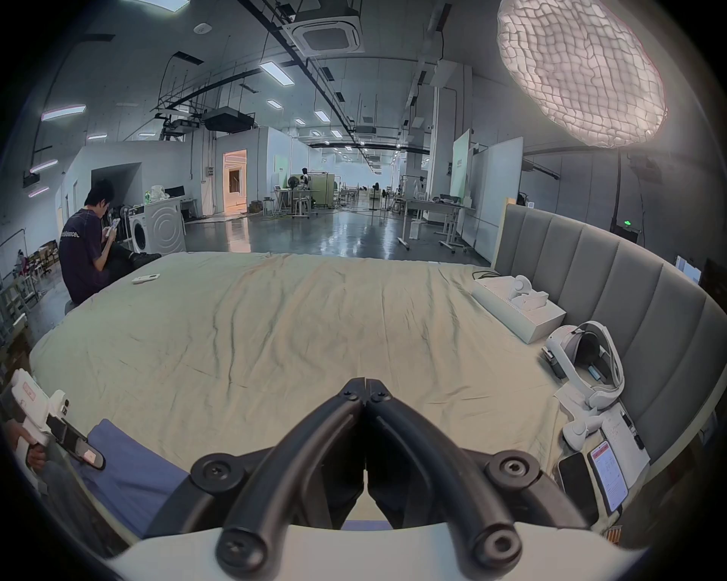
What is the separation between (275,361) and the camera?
39.3cm

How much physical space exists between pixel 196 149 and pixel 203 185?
135.1 cm

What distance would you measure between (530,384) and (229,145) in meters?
8.814

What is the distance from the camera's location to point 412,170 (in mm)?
6318

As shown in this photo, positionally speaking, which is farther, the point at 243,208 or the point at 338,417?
the point at 243,208

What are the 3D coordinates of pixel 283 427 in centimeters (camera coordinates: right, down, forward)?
(-12.0, 20.6, 27.0)

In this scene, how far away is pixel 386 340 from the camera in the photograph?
1.576ft

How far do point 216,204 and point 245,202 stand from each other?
124.2cm

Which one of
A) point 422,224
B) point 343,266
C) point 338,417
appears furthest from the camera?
point 422,224

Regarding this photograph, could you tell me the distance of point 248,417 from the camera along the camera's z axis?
0.891ft

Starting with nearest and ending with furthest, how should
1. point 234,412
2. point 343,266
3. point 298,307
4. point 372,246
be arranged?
point 234,412, point 298,307, point 343,266, point 372,246

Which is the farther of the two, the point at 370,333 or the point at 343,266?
the point at 343,266

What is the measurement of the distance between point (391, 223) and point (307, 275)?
15.585ft

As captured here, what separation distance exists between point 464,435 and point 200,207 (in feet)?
27.580

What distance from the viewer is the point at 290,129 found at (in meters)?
6.005

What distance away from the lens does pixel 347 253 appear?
114.56 inches

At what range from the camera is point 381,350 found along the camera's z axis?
45.1 centimetres

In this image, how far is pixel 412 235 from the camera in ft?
12.308

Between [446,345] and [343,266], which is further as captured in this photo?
[343,266]

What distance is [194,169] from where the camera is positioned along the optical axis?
5.058m

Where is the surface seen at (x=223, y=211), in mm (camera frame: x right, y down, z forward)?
(-4914, -2797, 6253)

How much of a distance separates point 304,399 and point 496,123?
7838 millimetres

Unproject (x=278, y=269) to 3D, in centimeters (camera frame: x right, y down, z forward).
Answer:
(-34.3, -8.9, 82.9)
